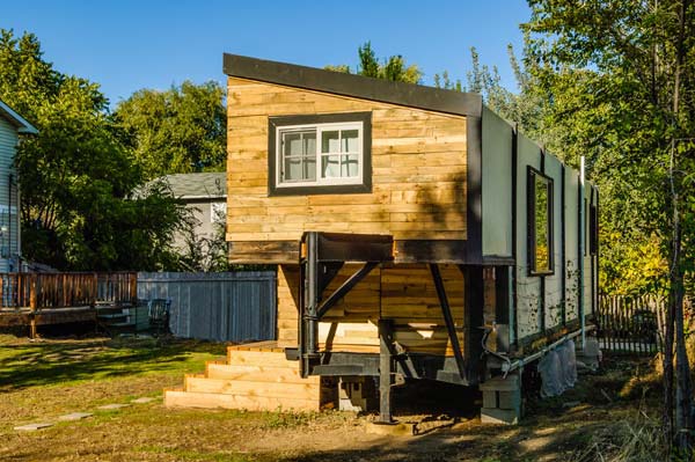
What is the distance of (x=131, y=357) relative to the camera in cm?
2070

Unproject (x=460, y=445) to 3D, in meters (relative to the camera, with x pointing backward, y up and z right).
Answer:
(-10.68, -2.78, 1.46)

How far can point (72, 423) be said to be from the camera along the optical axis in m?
12.4

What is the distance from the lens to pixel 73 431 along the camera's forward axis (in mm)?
11734

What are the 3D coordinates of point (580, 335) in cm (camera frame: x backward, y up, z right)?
(-1845, -233, 522)

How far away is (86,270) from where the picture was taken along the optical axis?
1153 inches

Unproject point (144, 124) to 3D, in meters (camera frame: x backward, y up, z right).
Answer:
(-59.31, 7.66, -14.62)

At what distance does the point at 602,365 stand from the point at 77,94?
87.4 ft

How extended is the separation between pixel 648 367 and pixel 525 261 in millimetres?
6241

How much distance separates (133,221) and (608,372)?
59.9 ft

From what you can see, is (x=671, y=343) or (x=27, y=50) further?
(x=27, y=50)

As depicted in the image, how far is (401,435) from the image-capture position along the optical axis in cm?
1127

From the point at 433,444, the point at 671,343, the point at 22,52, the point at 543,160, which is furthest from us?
the point at 22,52

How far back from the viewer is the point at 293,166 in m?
12.0

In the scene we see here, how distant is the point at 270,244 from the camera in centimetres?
1202

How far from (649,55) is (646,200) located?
233 cm

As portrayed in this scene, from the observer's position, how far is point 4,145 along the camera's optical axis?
28719 millimetres

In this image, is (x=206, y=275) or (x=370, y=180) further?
(x=206, y=275)

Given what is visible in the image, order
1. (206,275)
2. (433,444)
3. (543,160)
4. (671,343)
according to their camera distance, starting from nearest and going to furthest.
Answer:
(671,343), (433,444), (543,160), (206,275)

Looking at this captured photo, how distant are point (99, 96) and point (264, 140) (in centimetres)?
3061

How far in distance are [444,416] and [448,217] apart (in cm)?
379

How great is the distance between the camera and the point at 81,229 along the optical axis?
29750 mm
